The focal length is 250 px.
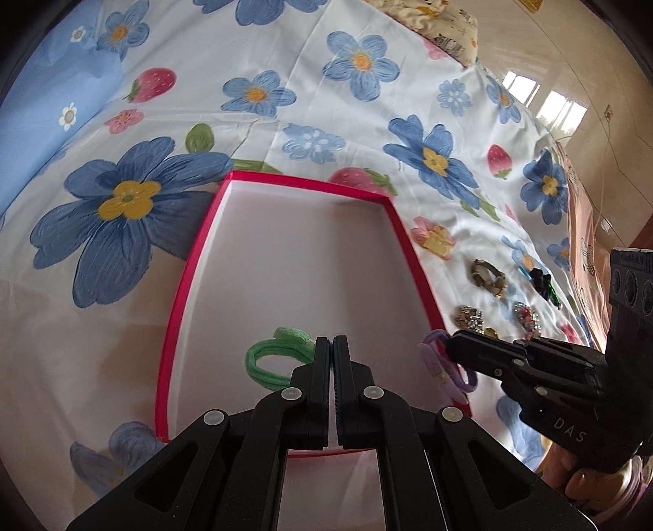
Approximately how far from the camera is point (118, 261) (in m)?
0.17

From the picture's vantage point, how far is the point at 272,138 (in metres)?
0.37

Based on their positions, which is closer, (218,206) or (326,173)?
(218,206)

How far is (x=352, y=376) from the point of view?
0.09 meters

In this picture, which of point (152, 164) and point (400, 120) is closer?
point (152, 164)

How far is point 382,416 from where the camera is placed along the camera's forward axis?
66mm

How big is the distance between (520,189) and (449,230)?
55.7 cm

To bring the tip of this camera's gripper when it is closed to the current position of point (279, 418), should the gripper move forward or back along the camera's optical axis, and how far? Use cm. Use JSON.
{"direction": "back", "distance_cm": 6.6}

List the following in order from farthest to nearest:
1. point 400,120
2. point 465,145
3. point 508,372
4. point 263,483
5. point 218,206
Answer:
point 465,145 > point 400,120 > point 218,206 > point 508,372 > point 263,483

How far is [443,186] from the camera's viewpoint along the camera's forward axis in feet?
1.62

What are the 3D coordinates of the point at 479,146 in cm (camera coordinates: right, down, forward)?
(42.9, -38.4, 56.2)

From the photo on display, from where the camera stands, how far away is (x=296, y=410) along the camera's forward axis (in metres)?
0.07

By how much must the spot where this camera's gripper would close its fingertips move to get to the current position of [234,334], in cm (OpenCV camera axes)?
(-7.4, 0.8, 5.1)

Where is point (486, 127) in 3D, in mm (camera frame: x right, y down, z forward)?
(445, -436, 525)

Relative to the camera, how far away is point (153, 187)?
23.7cm

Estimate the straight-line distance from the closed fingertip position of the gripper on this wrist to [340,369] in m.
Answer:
0.04

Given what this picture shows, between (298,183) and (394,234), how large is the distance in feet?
0.45

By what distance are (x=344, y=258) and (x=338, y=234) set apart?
1.44 inches

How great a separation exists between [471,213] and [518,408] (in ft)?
1.27

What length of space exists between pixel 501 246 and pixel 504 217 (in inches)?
8.82

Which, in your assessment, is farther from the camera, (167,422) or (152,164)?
(152,164)

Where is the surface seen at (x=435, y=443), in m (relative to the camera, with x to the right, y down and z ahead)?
(0.032, 0.050, 0.061)

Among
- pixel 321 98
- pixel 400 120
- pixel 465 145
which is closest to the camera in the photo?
pixel 321 98

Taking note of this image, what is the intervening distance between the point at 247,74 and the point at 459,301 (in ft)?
1.79

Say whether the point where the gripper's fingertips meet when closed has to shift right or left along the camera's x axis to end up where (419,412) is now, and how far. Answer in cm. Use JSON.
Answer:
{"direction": "right", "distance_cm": 2.9}

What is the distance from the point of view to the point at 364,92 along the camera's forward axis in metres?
0.43

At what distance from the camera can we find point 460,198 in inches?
19.17
